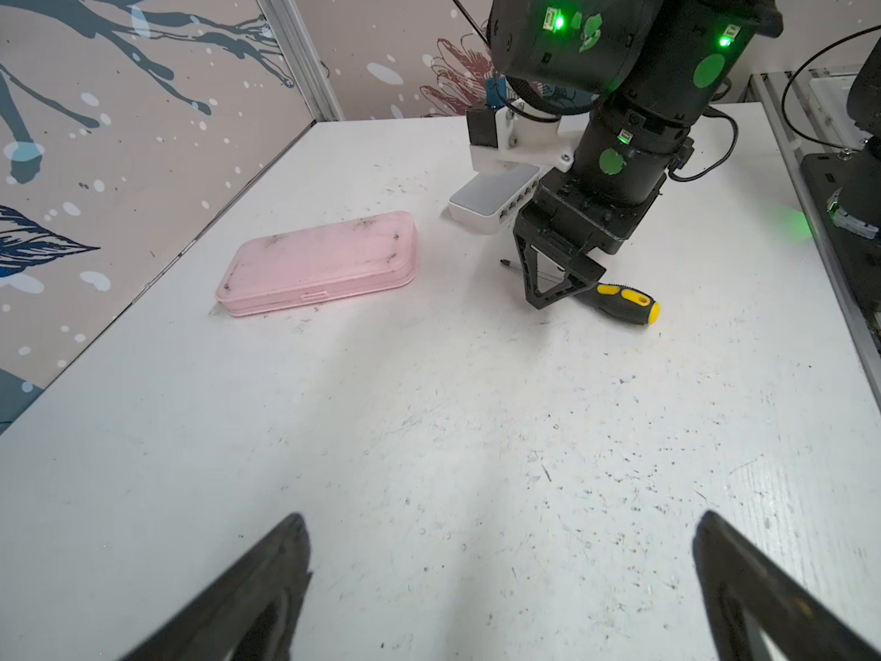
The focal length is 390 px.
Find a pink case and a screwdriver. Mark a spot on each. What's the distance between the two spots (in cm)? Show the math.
Pink case: pixel (356, 256), depth ≈ 38.7 cm
Screwdriver: pixel (621, 302), depth ≈ 31.7 cm
Gap in the image plane ≈ 24.6 cm
Depth gap = 38.7 - 31.7 = 7.0 cm
Distance = sqrt(gap in the image plane^2 + depth gap^2) = sqrt(24.6^2 + 7.0^2) = 25.6 cm
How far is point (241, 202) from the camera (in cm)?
55.7
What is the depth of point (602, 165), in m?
0.240
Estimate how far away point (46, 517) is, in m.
0.296
